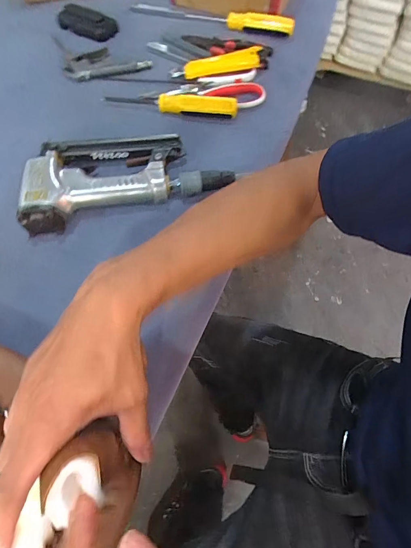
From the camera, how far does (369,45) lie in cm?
132.9

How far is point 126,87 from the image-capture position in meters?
0.500

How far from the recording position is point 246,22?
1.810 feet

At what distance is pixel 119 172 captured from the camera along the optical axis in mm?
442

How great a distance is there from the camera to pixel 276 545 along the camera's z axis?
0.448 meters

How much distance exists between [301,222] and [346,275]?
981mm

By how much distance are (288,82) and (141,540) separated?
62.0 cm

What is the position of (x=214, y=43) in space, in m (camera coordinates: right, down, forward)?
(0.015, -0.384, 0.543)

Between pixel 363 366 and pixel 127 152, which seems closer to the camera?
pixel 127 152

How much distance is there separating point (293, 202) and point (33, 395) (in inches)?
9.80

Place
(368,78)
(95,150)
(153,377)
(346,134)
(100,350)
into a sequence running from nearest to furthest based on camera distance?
(100,350) < (153,377) < (95,150) < (368,78) < (346,134)

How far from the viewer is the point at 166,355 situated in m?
0.338

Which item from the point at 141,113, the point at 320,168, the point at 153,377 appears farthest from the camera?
the point at 141,113

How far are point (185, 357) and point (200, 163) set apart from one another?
26.7 centimetres

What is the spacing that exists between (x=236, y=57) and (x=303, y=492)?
25.59 inches

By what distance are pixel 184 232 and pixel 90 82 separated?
0.400 m

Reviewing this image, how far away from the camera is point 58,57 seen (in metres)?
0.550

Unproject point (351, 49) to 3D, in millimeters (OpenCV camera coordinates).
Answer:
(601, -925, 1342)

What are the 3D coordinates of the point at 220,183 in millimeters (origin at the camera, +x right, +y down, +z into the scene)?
(19, -115, 413)

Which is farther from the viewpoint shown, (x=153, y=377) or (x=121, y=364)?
(x=153, y=377)

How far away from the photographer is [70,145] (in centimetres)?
41.9

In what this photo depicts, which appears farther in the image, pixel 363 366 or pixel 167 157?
pixel 363 366

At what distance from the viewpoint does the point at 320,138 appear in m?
1.489
